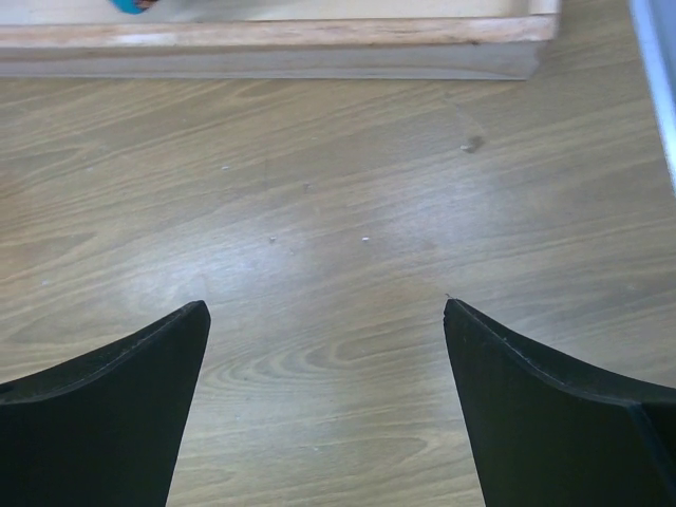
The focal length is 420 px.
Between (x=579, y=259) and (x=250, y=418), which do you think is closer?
(x=579, y=259)

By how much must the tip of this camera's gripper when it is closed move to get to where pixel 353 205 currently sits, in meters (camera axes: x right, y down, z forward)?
(0.015, -0.057, 0.159)

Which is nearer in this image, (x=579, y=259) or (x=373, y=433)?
(x=579, y=259)

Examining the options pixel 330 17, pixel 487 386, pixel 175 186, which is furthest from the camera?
pixel 175 186

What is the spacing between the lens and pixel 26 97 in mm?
353

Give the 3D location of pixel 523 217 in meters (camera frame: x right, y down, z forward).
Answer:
(0.128, -0.027, 0.290)

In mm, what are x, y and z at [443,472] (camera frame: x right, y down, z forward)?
(73, 156, 296)

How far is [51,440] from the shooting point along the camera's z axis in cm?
6.9

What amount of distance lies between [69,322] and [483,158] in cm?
35.6

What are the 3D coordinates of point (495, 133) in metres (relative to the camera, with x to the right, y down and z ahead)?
(0.110, -0.087, 0.293)

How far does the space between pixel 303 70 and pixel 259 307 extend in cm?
17.9

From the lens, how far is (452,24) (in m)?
0.25

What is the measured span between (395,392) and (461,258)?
0.355 feet

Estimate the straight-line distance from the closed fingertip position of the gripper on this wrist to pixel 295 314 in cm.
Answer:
16.9

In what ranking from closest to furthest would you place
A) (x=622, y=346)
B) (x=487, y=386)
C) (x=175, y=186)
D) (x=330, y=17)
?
1. (x=487, y=386)
2. (x=622, y=346)
3. (x=330, y=17)
4. (x=175, y=186)

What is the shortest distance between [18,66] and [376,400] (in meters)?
0.39

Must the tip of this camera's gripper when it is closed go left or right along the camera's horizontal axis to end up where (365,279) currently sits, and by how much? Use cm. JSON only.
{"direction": "right", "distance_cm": 2.5}

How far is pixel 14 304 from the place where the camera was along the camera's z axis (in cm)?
35.3

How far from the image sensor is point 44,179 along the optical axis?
350 millimetres

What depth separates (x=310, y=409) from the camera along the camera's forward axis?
31.2 centimetres

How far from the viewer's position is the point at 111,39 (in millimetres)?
283

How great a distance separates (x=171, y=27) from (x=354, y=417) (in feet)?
0.99

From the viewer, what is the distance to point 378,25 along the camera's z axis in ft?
0.83

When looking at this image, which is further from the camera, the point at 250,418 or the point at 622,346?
the point at 250,418

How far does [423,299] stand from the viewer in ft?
0.98

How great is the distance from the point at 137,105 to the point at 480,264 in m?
0.30

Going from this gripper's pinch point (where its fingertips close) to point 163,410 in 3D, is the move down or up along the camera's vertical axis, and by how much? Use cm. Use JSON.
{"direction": "down", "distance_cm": 2.2}
